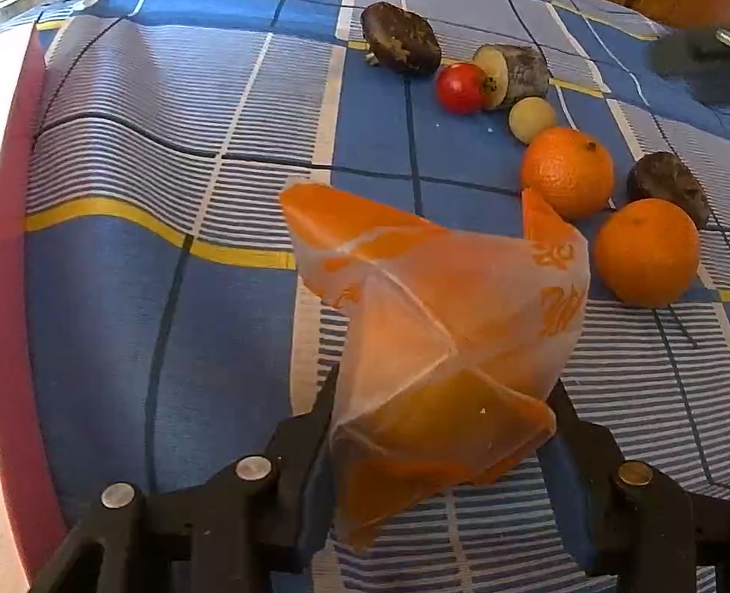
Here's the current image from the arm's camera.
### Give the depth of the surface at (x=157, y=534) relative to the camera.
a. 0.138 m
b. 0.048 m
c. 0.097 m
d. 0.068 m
d

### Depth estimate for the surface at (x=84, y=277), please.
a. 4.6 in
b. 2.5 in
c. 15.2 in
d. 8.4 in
a

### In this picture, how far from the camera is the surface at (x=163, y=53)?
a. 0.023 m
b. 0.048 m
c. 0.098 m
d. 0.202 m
d

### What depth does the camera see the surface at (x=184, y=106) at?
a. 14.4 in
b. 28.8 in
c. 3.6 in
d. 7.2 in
d

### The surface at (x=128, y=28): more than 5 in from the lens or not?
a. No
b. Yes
b

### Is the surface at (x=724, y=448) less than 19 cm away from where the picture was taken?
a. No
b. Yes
b

